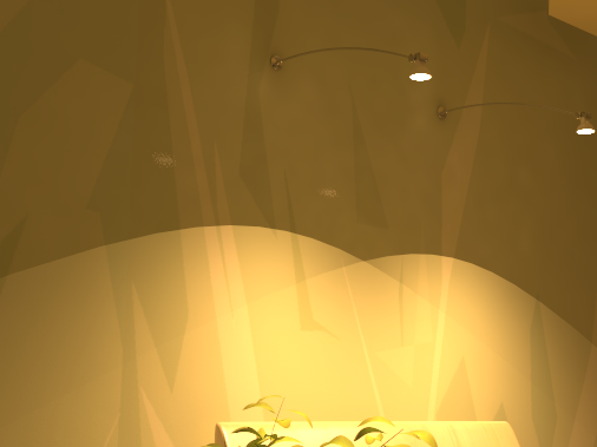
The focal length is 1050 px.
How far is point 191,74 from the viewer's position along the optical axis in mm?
2513

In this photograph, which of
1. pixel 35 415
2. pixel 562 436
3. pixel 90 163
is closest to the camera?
pixel 35 415

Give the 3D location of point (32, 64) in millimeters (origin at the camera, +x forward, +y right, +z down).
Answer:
(2256, -550, -331)

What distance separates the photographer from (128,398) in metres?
2.29

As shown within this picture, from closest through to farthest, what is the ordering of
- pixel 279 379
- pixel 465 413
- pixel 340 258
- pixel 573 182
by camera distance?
1. pixel 279 379
2. pixel 340 258
3. pixel 465 413
4. pixel 573 182

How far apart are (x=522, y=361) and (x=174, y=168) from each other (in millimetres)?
1323

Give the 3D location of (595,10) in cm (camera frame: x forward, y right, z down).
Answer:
(319, 92, -66)

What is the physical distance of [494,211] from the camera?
3.17 metres

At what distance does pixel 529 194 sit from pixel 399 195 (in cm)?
60

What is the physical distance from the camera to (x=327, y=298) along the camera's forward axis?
2.69 m

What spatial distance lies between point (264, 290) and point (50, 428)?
626mm

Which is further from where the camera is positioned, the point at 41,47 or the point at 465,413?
the point at 465,413

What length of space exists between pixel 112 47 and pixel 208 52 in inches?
10.2

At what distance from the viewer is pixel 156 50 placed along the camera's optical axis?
96.8 inches

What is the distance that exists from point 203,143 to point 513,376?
125 cm

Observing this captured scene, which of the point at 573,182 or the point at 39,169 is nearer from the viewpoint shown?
the point at 39,169

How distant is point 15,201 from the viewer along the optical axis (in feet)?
7.19

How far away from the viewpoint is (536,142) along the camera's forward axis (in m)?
3.35

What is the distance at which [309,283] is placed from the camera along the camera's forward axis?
2655 millimetres

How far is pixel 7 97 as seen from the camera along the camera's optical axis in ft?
7.26

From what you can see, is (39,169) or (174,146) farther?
(174,146)

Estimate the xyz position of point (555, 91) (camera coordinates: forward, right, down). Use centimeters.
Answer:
(346, 86, -45)

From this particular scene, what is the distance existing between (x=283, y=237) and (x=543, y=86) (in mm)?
1265
